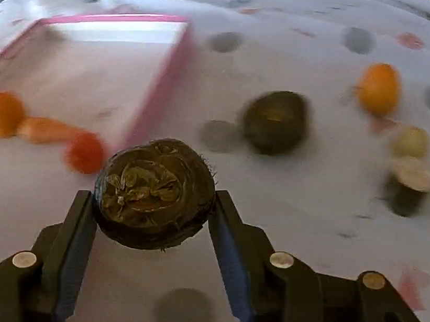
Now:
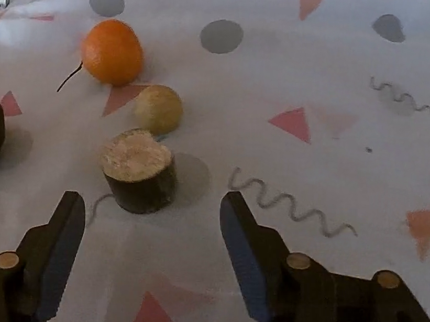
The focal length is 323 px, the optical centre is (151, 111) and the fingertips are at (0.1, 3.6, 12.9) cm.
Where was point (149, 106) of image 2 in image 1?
[418, 142]
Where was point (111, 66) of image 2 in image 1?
[384, 101]
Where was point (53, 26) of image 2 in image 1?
[313, 43]
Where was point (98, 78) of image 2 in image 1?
[365, 105]
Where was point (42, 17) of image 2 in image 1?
[303, 32]
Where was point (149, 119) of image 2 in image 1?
[417, 151]
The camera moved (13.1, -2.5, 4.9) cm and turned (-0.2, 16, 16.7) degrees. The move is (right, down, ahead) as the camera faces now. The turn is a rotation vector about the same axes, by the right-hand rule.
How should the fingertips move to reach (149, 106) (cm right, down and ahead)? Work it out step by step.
Match in image 1: (418, 142)
Lens distortion: too large to triangulate
Depth by eye ~ 16.7 cm
Right of the camera = (x - centre x) * depth / focal length = (149 - 151) * 16.7 / 323 = -0.1 cm
Down from the camera = (y - centre y) * depth / focal length = (106 - 111) * 16.7 / 323 = -0.3 cm
From the fingertips = (right, down, depth) - fingertips = (-0.1, -0.3, 16.7) - (0.1, 3.6, 12.9) = (-0.2, -3.9, 3.8) cm
Between the fingers? no
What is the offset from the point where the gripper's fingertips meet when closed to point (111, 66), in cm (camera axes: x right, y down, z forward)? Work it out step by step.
Match in image 1: (384, 101)
Lens distortion: too large to triangulate
Depth by eye ~ 19.1 cm
Right of the camera = (x - centre x) * depth / focal length = (111 - 151) * 19.1 / 323 = -2.4 cm
Down from the camera = (y - centre y) * depth / focal length = (66 - 111) * 19.1 / 323 = -2.7 cm
From the fingertips = (right, down, depth) - fingertips = (-2.4, -2.7, 19.1) - (0.1, 3.6, 12.9) = (-2.5, -6.3, 6.2) cm
Between the fingers? no
